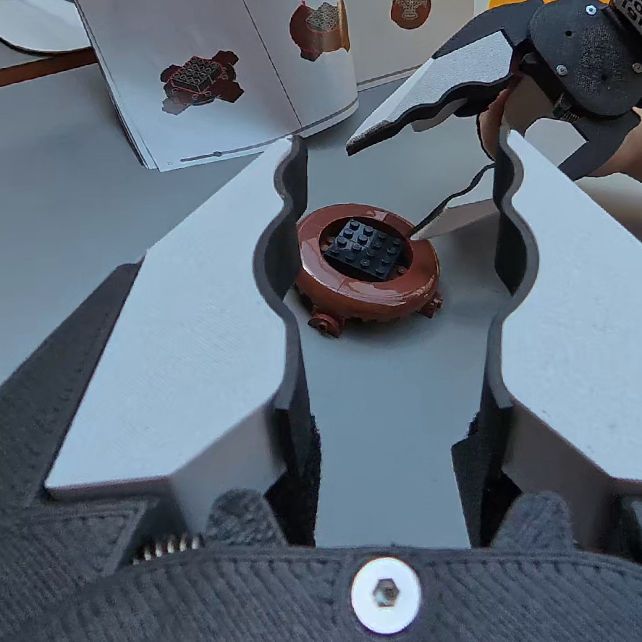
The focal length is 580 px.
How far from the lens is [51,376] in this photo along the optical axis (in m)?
0.08

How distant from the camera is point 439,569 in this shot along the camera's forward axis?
5.7 cm

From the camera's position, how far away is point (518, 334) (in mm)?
79

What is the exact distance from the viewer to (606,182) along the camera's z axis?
16.07 inches

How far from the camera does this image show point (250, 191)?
0.362 ft

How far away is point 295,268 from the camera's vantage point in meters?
0.11

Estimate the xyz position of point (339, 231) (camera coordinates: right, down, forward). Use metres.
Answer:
(0.011, -0.051, 0.310)

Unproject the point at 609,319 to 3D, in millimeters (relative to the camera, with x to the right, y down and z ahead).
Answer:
(41, -1, 79)

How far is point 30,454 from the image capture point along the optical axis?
2.99 inches

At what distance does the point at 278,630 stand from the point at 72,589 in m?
0.02

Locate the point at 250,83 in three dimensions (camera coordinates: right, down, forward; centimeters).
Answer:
(-4.5, -15.6, 36.3)

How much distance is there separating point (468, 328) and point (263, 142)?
0.18 meters

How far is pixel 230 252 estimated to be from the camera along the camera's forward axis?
98mm

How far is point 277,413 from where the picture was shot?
0.08m
